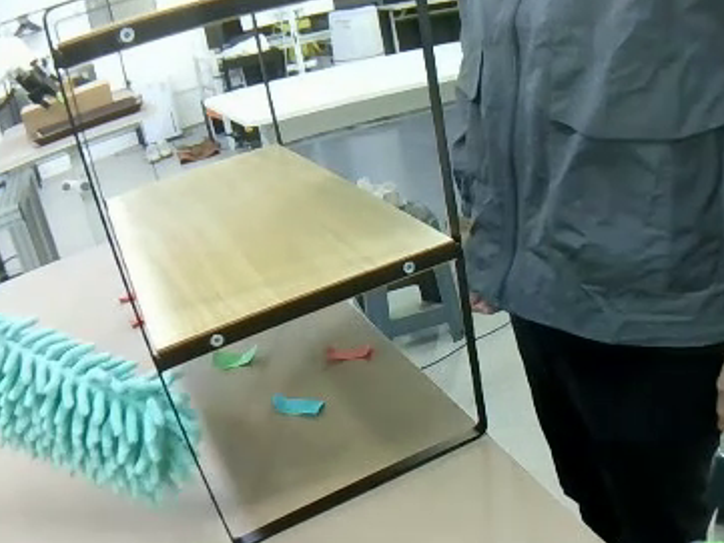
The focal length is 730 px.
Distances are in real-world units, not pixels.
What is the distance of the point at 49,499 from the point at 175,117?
18.741ft

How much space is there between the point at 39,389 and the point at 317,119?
1.453 metres

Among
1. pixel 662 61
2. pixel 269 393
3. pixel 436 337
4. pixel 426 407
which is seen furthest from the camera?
pixel 436 337

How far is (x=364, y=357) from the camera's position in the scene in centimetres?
67.0

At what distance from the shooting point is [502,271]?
0.746 m

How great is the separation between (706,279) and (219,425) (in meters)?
0.440

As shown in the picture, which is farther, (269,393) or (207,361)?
(207,361)

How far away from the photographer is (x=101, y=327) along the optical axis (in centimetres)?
85.3

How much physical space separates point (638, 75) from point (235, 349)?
0.466m

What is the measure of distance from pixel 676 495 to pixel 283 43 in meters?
5.174

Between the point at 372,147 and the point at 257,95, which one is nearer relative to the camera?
the point at 257,95

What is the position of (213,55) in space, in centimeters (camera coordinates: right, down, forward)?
(-127.4, -183.3, 585.9)

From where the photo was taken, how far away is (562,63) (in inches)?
22.72

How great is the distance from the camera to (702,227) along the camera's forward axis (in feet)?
1.795

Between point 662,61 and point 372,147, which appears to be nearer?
point 662,61

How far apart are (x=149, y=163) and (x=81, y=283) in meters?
4.743

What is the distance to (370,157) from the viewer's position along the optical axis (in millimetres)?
4453

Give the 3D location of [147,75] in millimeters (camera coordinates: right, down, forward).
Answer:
(-1877, -1721, 5962)

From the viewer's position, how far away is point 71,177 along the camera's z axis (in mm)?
4523

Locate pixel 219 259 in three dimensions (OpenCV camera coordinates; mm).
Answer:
(-103, -10, 518)

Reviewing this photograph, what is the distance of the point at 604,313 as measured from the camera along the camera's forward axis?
629mm

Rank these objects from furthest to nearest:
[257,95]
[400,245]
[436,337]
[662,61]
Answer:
[436,337], [257,95], [662,61], [400,245]

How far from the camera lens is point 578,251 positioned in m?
0.623
